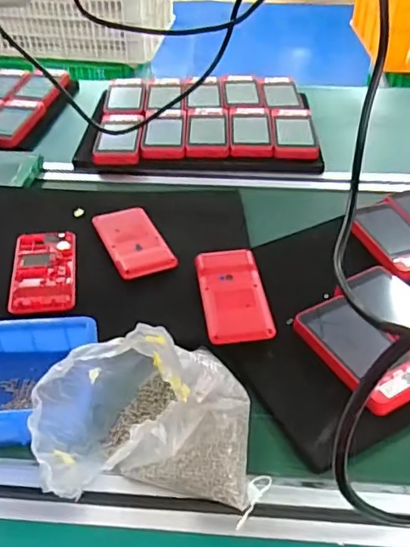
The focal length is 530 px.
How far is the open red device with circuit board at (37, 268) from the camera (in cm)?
55.0
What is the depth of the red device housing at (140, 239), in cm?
58.9
